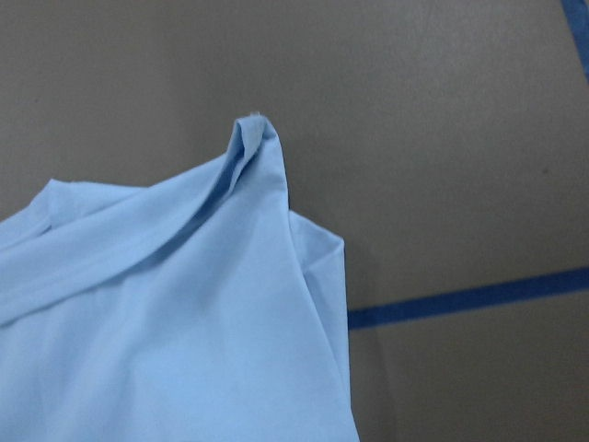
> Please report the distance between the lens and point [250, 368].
approximately 22.1 centimetres
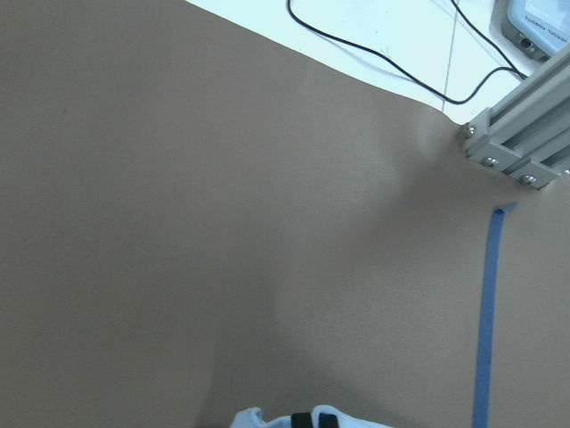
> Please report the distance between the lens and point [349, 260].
approximately 24.4 centimetres
